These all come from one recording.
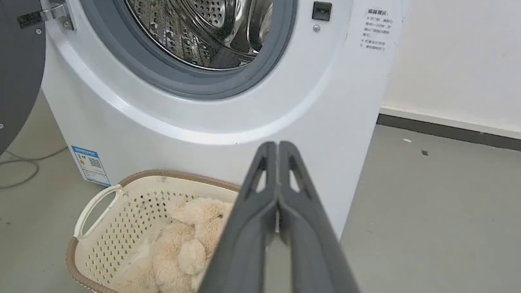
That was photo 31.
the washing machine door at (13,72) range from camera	46.0 centimeters.
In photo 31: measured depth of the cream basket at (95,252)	54.9 centimeters.
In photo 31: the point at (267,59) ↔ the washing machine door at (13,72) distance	37.5 centimeters.
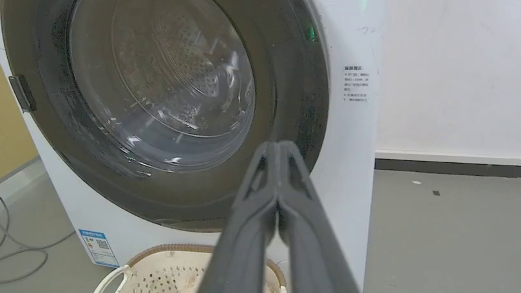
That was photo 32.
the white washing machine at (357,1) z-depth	33.9 centimeters.
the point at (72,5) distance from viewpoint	44.1 centimeters.
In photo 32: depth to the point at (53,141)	53.9 centimeters.
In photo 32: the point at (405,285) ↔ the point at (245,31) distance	62.1 centimeters.
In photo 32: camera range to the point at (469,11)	73.5 centimeters.
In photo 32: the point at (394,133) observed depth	94.7 centimeters.
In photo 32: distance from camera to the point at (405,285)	66.9 centimeters.
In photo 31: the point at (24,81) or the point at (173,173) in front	The point at (24,81).
